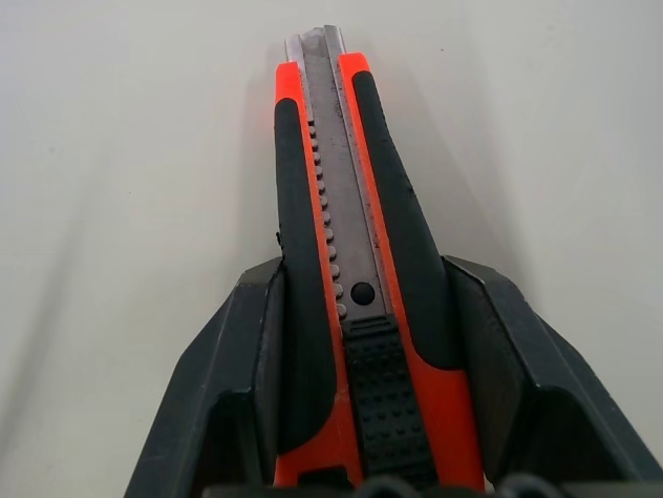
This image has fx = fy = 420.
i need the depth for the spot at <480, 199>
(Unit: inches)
About 4.4 inches.
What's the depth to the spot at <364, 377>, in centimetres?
Approximately 7.7 centimetres.
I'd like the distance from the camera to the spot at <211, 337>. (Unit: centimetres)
The depth is 6.8 centimetres.
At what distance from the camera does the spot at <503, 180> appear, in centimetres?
Roughly 11.7 centimetres from the viewpoint.
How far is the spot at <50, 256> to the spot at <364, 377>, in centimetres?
roughly 9.4 centimetres
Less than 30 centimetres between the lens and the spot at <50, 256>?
Yes
